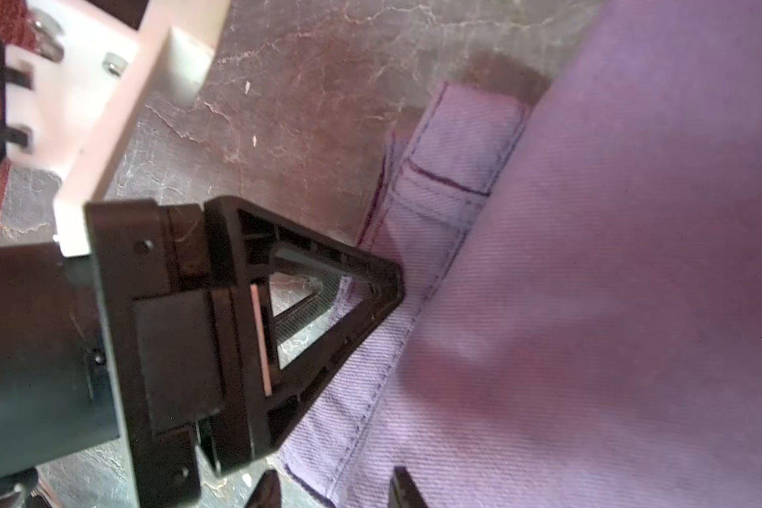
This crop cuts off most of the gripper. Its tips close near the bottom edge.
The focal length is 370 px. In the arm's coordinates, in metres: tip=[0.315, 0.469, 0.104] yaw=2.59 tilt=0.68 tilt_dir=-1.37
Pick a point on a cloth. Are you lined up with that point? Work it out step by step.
Cloth: pixel (620, 413)
Going straight down, the gripper lands at: (383, 445)
Gap right in the picture ≈ 0.067 m
Gap up in the picture ≈ 0.018 m
Picture right, in the arm's axes = (cos(yaw), sin(yaw)) = (cos(2.59), sin(2.59)) = (-0.852, 0.524)
Picture up, in the arm's axes = (-sin(yaw), cos(yaw)) = (-0.524, -0.852)
Move = gap right · picture right + gap up · picture up = 0.067 · (-0.852, 0.524) + 0.018 · (-0.524, -0.852) = (-0.067, 0.020) m
Target = tip + move = (0.315, 0.469) + (-0.067, 0.020) = (0.248, 0.489) m
Distance to move = √((-0.067)² + 0.020²) = 0.070 m
Lined up (within 0.02 m)? 0.070 ≥ 0.02, so no
